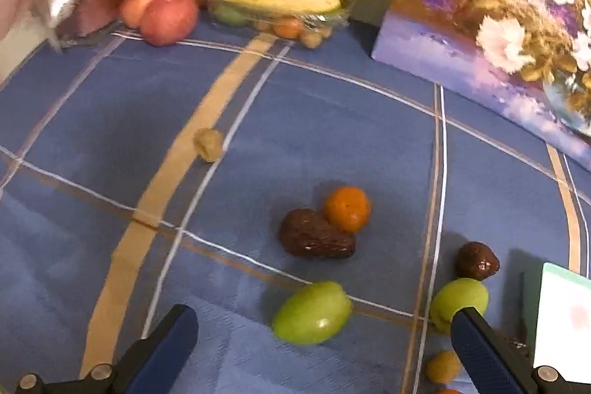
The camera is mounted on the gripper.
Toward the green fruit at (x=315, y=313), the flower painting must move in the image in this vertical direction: down.
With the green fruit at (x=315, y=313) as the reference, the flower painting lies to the right in the picture.
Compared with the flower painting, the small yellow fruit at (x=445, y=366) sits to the left in the photo.
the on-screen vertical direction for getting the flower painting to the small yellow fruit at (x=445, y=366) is down
